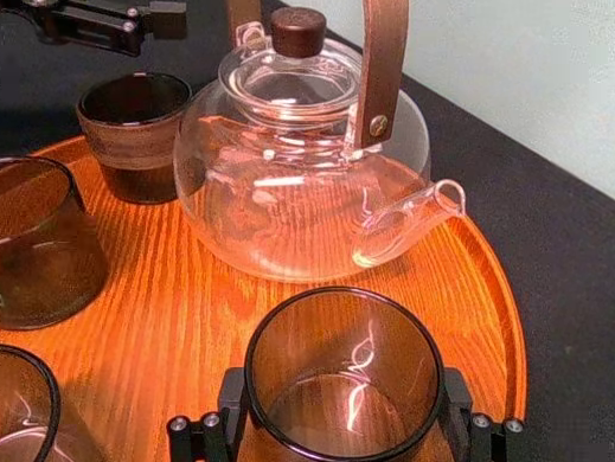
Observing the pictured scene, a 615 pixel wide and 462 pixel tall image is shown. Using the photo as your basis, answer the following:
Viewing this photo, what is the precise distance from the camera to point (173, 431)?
0.148 meters

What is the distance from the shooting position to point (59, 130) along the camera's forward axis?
38.9 cm

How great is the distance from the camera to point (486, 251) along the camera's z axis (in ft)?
0.855

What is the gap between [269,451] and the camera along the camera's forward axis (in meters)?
0.160

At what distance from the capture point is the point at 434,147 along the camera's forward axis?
1.217 feet

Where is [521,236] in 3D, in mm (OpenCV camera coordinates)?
(138, 4, 294)

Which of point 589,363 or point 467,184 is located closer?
point 589,363

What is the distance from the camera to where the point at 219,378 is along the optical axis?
217 mm

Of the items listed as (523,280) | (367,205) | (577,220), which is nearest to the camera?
(367,205)

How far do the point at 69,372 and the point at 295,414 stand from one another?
10.9 centimetres

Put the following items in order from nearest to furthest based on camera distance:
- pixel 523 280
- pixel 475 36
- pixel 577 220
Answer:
pixel 523 280
pixel 577 220
pixel 475 36

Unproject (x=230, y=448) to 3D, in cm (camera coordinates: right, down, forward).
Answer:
(-2.4, 6.9, 14.7)

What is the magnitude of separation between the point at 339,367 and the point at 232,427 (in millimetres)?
63

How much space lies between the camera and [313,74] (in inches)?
8.92

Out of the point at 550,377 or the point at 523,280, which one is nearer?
the point at 550,377

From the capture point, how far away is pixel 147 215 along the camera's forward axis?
0.304 meters

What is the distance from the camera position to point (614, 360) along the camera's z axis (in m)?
0.227

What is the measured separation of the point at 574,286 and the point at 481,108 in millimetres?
197

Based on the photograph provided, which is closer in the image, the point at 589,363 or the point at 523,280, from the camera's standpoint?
the point at 589,363

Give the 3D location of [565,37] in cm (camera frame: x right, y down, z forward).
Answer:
(18.0, -13.5, 31.8)

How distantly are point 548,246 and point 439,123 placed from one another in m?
0.156

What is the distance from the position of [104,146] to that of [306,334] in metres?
0.178

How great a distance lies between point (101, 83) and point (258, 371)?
23.2cm
